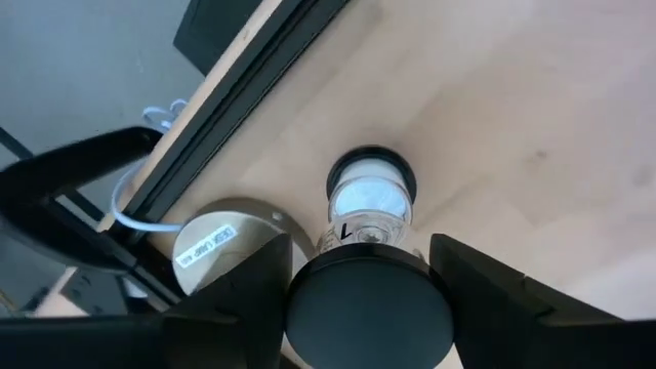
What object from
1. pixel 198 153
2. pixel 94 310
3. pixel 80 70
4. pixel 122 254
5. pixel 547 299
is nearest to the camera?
pixel 547 299

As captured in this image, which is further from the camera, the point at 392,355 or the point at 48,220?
the point at 48,220

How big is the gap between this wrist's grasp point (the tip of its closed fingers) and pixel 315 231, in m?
0.11

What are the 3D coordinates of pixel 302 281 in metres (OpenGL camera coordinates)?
(-0.007, -0.022, -0.080)

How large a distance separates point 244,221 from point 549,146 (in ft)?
0.56

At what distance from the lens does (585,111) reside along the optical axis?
158mm

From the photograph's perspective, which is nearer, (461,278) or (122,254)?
(461,278)

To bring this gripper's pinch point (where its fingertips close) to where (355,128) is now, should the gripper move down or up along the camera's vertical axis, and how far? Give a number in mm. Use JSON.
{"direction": "up", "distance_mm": 51}

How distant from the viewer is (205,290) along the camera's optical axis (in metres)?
0.07

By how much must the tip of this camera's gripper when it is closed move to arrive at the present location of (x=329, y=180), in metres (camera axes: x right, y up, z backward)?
(-0.011, 0.023, -0.081)

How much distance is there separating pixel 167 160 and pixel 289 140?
2.82 inches

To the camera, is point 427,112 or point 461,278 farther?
point 427,112

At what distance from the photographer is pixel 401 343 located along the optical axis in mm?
81

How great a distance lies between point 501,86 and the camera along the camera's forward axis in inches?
6.27

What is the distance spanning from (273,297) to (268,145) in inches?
4.94

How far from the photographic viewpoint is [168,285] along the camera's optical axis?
229 millimetres

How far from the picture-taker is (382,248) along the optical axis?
0.08m

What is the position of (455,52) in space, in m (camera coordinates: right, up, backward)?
(0.059, 0.064, -0.156)

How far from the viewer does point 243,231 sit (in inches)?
7.79

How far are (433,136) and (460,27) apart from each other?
2.08 inches

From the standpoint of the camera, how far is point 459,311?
0.280 ft

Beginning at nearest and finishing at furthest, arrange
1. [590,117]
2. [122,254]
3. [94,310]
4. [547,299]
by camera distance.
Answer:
[547,299]
[590,117]
[122,254]
[94,310]

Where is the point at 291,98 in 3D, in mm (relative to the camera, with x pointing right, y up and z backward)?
(-21, 48, -178)

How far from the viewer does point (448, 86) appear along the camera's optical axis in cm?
16.3

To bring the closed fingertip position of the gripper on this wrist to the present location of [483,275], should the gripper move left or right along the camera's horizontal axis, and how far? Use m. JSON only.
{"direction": "right", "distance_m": 0.025}

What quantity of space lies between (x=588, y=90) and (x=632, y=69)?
0.058ft

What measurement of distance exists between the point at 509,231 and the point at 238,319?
0.589ft
